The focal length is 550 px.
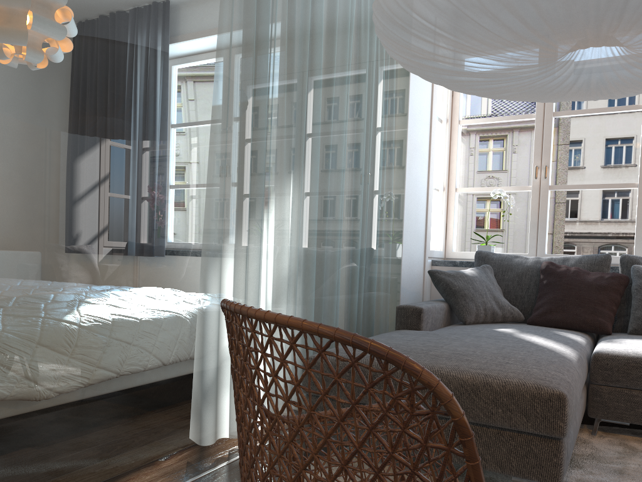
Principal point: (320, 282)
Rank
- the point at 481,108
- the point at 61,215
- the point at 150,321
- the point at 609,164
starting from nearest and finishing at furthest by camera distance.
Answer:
the point at 61,215 < the point at 150,321 < the point at 609,164 < the point at 481,108

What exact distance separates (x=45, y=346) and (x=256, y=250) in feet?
3.10

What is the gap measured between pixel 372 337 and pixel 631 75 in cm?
143

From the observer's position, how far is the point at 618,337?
290cm

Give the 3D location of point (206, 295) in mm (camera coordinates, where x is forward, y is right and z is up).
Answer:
(1948, -402, -46)

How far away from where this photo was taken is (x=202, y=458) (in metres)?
1.98

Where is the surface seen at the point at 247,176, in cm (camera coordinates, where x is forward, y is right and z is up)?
(212, -28, 40)

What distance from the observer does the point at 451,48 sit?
5.78 feet

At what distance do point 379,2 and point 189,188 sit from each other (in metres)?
0.85

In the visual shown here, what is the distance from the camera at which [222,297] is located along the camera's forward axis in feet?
6.66

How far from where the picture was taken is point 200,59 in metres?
1.86

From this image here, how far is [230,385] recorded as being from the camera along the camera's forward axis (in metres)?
2.10

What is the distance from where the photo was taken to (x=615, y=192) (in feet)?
175

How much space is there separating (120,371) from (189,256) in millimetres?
445

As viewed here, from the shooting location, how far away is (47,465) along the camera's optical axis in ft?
4.72

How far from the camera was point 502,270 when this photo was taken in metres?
3.58

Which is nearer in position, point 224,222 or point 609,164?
point 224,222

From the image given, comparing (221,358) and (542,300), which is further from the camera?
(542,300)

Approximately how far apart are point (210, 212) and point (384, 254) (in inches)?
62.9

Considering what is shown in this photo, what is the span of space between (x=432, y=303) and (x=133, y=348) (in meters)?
1.94

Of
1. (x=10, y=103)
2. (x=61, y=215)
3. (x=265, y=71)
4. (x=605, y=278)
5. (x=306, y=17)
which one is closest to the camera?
(x=10, y=103)

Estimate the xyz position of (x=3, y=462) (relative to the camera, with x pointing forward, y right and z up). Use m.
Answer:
(1.33, -0.76, -0.43)

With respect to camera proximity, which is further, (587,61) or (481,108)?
(481,108)
